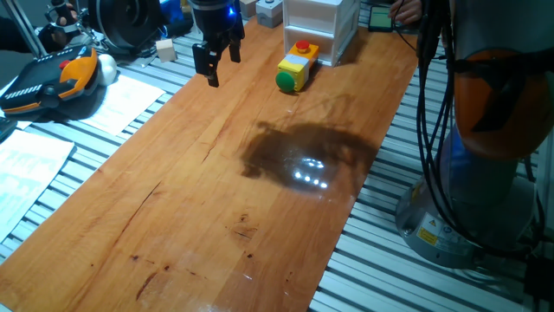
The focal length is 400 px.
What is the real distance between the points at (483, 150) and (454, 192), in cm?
17.1
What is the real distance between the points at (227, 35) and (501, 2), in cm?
48.1
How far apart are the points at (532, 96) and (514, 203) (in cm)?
27.4
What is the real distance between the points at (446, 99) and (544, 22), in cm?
14.6
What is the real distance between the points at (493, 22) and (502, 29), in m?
0.013
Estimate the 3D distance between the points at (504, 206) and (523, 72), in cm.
28.7
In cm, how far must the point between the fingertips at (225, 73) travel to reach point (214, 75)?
5.7
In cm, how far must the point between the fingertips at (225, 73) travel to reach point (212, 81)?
5.9
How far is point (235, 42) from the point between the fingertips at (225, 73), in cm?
6.9
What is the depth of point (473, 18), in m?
0.476
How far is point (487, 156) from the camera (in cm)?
52.1
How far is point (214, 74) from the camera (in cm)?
78.2
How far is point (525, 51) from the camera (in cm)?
45.5
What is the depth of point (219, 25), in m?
0.717
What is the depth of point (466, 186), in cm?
66.2
